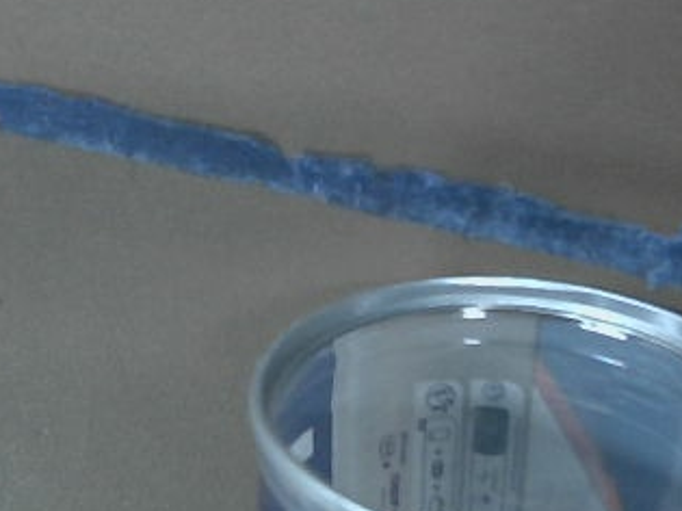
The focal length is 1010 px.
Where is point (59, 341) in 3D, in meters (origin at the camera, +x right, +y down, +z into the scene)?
(-0.055, 0.017, 0.201)

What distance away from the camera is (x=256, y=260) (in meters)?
0.185

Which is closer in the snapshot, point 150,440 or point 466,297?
point 466,297

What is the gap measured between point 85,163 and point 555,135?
0.085 metres

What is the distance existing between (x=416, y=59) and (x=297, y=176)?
0.098 ft

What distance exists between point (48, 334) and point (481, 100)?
0.097 metres

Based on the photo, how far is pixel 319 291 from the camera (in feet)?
0.604

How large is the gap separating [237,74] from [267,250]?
0.105 ft

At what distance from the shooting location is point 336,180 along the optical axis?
0.176 metres

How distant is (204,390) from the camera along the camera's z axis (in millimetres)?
197

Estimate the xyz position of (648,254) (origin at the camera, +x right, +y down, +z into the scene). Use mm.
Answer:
(52, 0, 167)

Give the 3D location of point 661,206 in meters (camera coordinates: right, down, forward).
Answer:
(0.053, -0.008, 0.164)

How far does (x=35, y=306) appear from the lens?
0.656ft

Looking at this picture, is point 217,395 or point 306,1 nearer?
point 306,1

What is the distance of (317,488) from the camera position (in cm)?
12.1

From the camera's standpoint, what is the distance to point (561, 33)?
15.8cm

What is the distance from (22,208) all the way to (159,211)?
27 mm

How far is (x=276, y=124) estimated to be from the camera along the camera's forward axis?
17.5 cm

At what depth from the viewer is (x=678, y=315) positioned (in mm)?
169

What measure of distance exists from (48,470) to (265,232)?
2.91 inches
